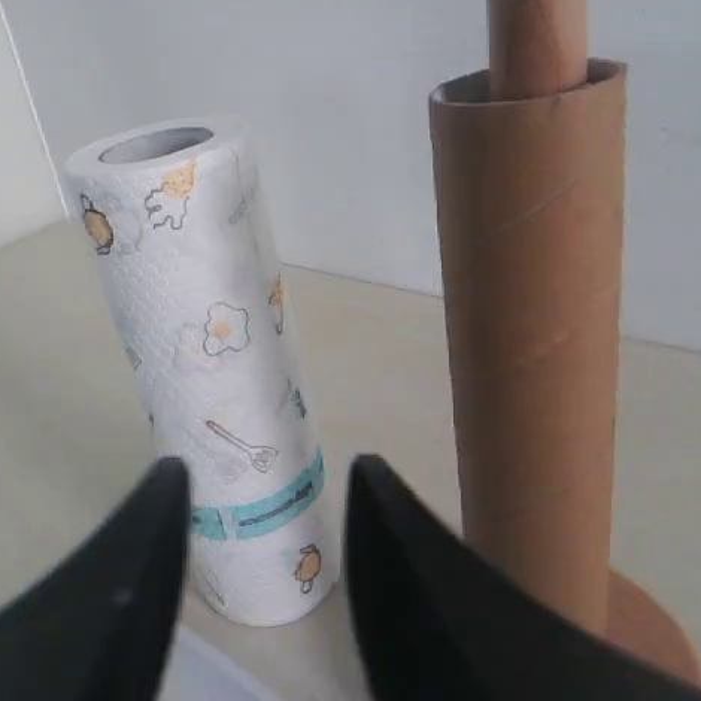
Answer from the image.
Q: Suppose a caption reads 'the cardboard tube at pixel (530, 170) appears on the right side of the printed paper towel roll'. Is the caption in error?
A: No
Q: If the printed paper towel roll tows the cardboard tube behind it, which way is the pair heading in the image, left or right?
A: Left
Q: For which would a laser rangefinder at the camera measure a longer light flight time: the cardboard tube or the printed paper towel roll?
A: The printed paper towel roll
